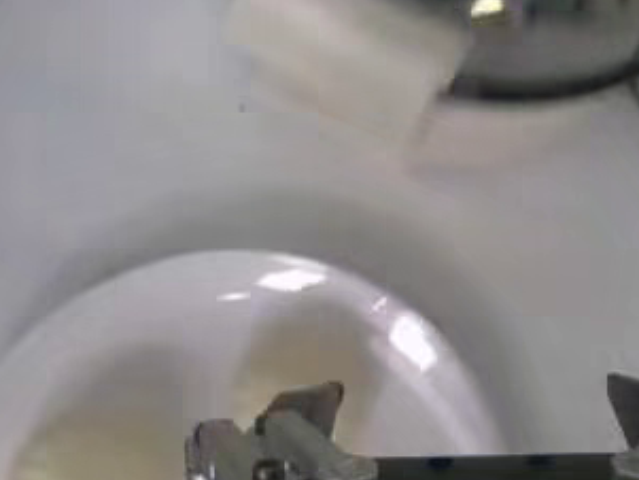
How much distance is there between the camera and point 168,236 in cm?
45.0

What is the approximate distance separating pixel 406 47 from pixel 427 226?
20.3 cm

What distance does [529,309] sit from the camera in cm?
44.0

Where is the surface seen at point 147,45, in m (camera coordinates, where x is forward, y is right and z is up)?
(0.472, -0.105, 0.122)

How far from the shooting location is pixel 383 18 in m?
0.261

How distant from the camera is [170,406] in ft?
1.386

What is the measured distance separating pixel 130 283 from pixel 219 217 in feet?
0.214

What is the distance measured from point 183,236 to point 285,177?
0.071 m

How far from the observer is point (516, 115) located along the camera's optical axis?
462 mm

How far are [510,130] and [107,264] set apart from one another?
0.871 ft

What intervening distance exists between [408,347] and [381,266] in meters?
0.056

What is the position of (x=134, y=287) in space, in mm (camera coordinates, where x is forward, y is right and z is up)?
(423, -100, -27)

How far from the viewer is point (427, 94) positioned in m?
0.268

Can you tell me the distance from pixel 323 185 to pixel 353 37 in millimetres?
198

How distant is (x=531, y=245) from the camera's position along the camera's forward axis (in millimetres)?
447

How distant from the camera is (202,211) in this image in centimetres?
45.3

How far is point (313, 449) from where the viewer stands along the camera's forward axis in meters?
0.163

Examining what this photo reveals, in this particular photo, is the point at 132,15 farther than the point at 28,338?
Yes

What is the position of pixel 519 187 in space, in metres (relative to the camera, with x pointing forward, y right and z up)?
(0.454, 0.132, 0.035)
